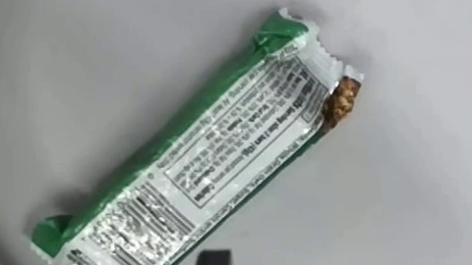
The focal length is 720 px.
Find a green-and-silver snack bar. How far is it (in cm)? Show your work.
Position in the image: (270, 104)
Opposite edges: (167, 127), (238, 206)
Size in pixels = √((238 − 167)² + (206 − 127)²) = 106 px
Physical size ≈ 3.9 cm
Depth = focal length × physical size ÷ size in pixels = 720 × 3.9 ÷ 106 = 26.5 cm
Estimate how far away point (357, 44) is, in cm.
27.3
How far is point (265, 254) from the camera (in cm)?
30.0
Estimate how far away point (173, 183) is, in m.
0.26
